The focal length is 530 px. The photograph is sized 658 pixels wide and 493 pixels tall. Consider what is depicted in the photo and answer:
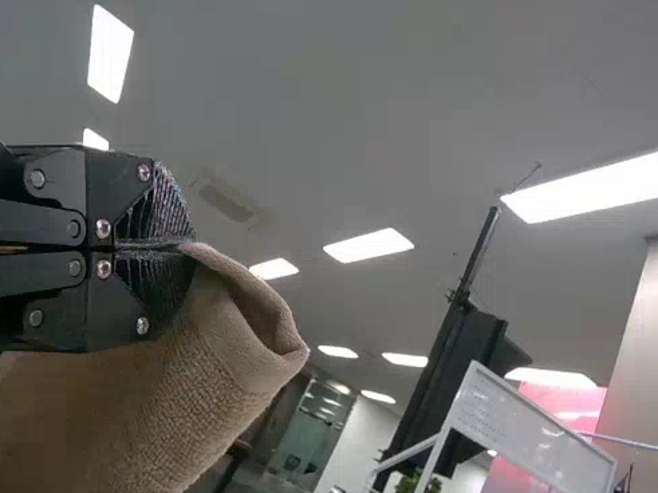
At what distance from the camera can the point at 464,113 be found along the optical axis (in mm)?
2537

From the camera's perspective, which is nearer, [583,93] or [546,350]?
[583,93]

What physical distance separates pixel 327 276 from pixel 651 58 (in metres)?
4.243

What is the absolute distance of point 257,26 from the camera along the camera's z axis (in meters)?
2.760

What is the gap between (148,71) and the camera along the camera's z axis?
376.3 cm

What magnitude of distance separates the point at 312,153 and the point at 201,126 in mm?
1033

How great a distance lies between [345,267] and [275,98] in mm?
2320

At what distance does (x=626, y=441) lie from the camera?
1.886 meters

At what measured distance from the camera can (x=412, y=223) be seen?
3774mm

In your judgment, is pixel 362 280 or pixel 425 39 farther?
pixel 362 280

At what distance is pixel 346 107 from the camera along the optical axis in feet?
9.793

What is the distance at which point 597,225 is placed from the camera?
2730mm

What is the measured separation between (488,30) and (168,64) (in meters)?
2.281

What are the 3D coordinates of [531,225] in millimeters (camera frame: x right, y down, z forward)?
(1205, -125, 3059)

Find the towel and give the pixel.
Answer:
[110, 450]

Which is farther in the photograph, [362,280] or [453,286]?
[362,280]

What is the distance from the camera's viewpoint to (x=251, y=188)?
15.216 ft

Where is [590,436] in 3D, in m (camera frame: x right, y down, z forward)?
(1.061, 0.774, 2.055)
